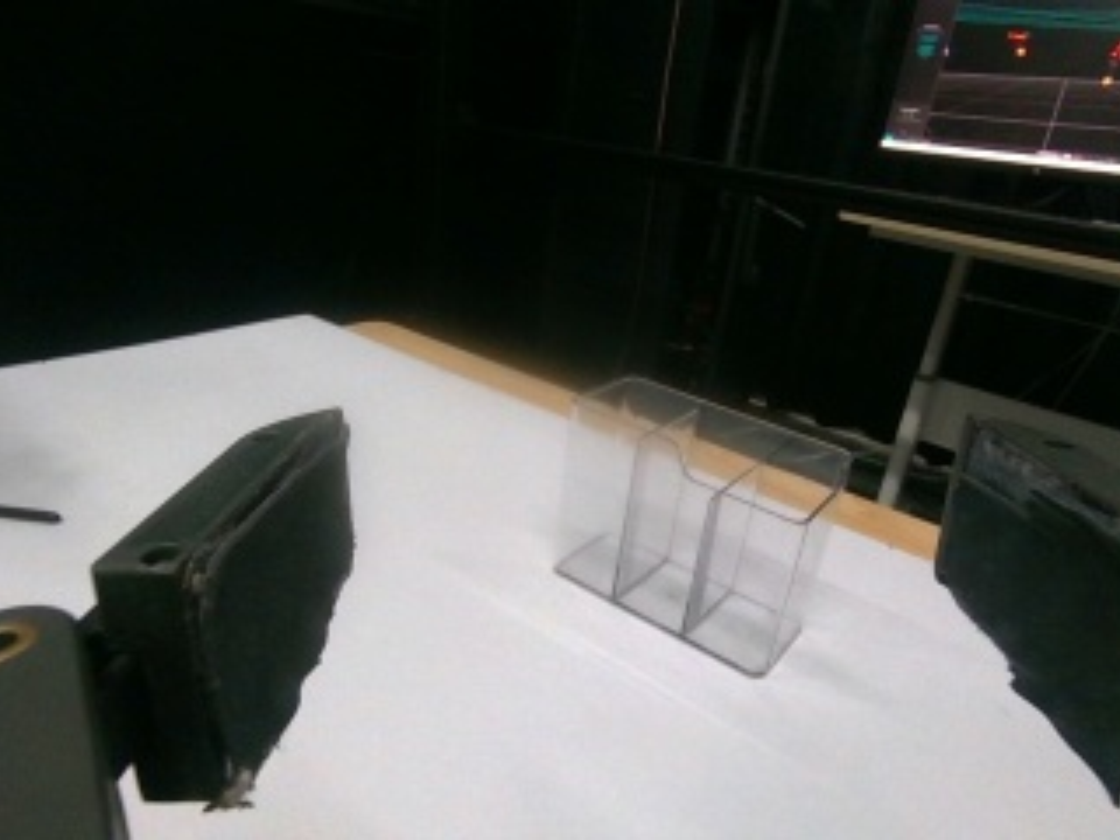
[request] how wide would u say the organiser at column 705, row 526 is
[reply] 12.9 cm.
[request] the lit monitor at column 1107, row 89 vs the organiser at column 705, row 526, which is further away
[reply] The lit monitor.
